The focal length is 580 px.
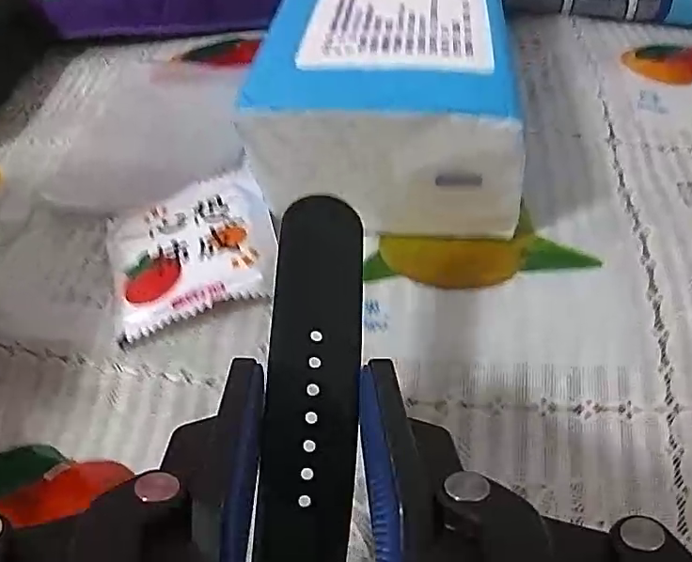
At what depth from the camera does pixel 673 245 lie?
7.29 inches

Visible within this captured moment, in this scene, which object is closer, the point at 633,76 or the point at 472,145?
the point at 472,145

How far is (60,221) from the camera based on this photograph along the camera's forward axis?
0.23 meters

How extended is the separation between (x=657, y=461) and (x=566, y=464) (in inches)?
1.10

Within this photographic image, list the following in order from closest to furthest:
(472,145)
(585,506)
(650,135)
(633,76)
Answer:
(585,506) < (472,145) < (650,135) < (633,76)

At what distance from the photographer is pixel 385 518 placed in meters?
0.08

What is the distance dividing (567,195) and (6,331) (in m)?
0.22

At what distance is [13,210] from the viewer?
0.782ft

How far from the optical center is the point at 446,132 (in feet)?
0.53

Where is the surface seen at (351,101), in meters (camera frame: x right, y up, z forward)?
(0.002, 0.052, 0.164)

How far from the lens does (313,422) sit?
0.375 feet

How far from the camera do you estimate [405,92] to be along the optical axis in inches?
6.43

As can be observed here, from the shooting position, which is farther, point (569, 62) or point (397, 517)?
point (569, 62)

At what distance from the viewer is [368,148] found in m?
0.17

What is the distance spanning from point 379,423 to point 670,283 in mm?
133

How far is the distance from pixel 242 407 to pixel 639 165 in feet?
0.62

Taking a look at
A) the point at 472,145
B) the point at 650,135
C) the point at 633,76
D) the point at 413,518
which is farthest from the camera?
the point at 633,76

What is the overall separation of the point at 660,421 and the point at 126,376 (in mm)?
167

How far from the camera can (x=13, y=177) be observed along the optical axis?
25.5cm

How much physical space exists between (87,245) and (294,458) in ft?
0.49

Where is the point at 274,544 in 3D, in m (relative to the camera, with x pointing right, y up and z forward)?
(-0.013, -0.051, 0.103)

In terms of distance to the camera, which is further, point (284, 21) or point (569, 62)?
point (569, 62)

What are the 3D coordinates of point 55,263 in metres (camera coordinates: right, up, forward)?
(-0.117, 0.005, 0.213)
